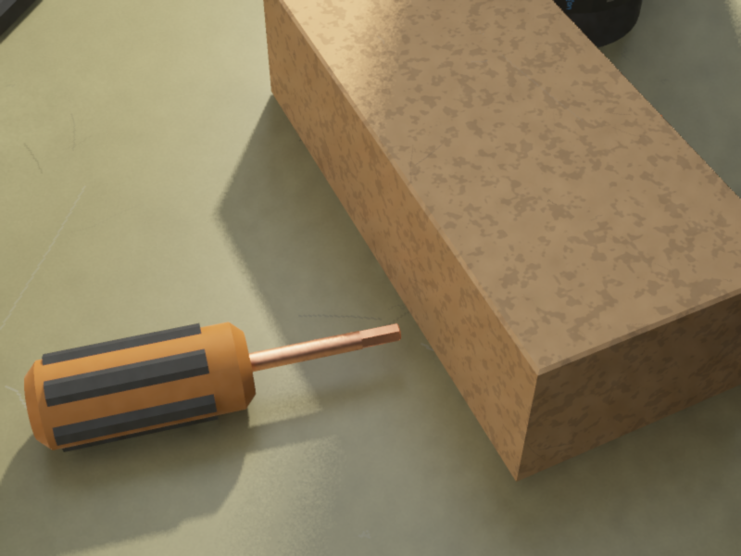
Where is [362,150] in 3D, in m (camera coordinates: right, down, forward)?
(-0.002, -0.033, 0.288)

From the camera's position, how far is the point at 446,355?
281mm

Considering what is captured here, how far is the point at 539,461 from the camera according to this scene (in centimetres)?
26.2

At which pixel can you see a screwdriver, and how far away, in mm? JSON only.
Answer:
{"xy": [159, 381], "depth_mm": 259}

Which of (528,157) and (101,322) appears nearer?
(528,157)

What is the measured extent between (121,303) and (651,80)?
18.2 centimetres

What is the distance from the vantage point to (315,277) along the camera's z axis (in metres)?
0.306

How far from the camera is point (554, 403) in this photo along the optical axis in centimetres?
24.4

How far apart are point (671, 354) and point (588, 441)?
30mm

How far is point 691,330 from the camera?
0.248m

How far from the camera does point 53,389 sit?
25.5 centimetres

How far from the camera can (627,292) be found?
0.244 meters

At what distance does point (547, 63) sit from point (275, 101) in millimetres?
96

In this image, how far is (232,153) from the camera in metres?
0.337

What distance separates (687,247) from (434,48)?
0.089 metres

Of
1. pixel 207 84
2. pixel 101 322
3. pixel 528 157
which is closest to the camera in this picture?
pixel 528 157

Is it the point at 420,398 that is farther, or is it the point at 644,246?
the point at 420,398

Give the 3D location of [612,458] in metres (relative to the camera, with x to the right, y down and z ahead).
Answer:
(0.058, 0.043, 0.270)
